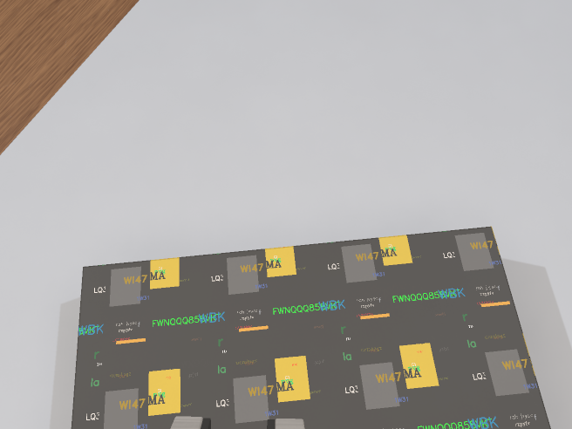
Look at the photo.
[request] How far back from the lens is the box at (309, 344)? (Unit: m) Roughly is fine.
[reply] I'd say 0.21 metres.
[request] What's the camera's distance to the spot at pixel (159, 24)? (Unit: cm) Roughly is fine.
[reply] The camera is 33 centimetres from the spot at pixel (159, 24).
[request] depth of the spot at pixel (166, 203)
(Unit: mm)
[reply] The spot at pixel (166, 203) sits about 278 millimetres away.
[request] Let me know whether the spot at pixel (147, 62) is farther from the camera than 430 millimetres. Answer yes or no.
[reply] no
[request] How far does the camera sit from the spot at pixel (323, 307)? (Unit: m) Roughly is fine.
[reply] The depth is 0.22 metres.
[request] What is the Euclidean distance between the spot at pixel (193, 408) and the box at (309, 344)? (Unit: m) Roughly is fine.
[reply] I'd say 0.05 metres.
